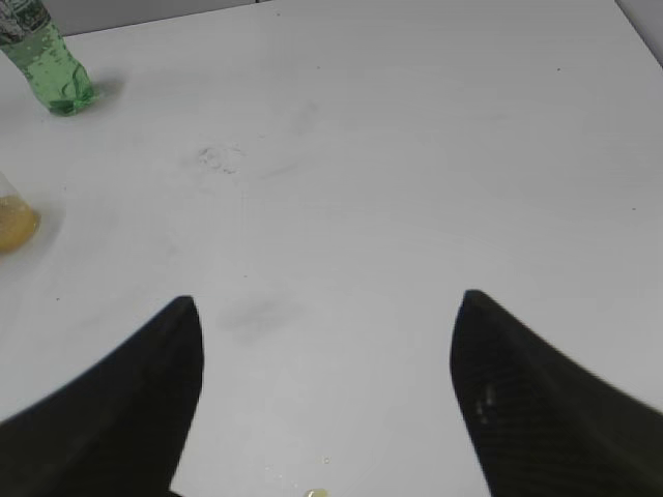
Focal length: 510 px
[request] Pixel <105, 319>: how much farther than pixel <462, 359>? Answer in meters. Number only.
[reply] 0.283
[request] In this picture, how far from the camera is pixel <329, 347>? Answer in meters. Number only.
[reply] 0.354
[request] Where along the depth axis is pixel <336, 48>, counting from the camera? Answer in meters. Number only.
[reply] 0.567
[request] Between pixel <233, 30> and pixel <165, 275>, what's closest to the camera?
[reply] pixel <165, 275>
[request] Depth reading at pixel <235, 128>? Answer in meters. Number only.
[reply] 0.510
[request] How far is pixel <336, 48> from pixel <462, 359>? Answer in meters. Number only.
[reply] 0.508
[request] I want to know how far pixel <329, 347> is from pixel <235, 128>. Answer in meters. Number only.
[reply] 0.259
